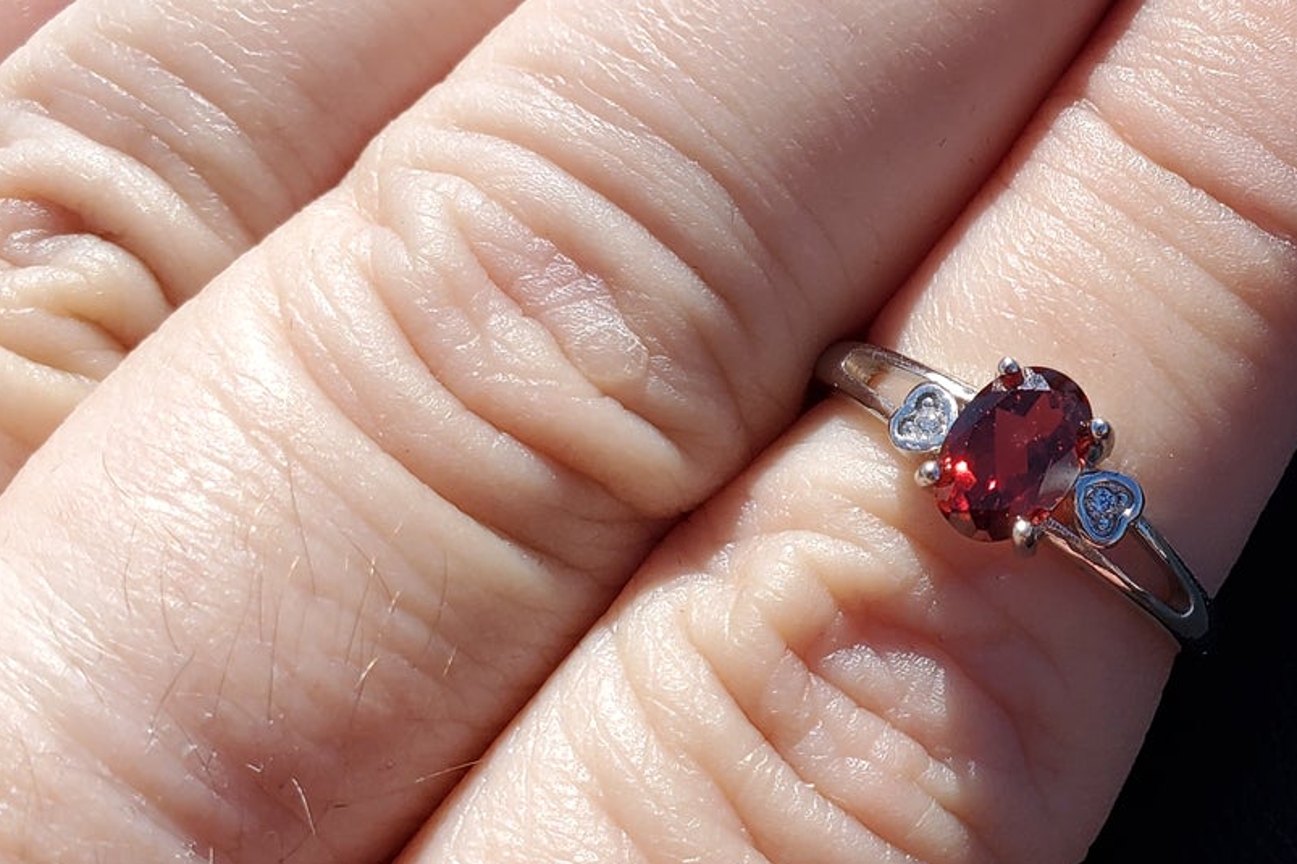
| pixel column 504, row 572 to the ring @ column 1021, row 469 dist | 2.1 cm |
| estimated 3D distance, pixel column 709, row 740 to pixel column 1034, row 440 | 1.7 cm |
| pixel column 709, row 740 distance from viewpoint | 13.2 cm |
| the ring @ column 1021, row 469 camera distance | 13.0 cm |
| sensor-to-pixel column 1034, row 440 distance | 13.0 cm |
